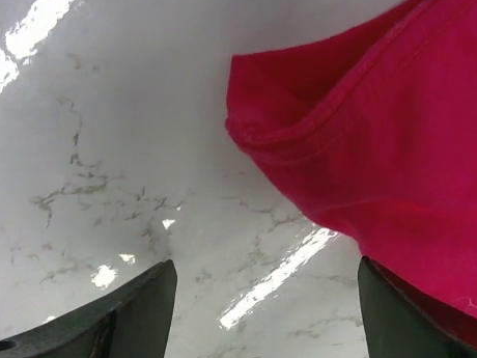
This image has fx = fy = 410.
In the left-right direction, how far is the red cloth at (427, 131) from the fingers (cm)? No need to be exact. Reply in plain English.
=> Roughly 6 cm to the right.
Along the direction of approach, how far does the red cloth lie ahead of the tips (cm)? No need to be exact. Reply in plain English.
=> Around 4 cm to go.
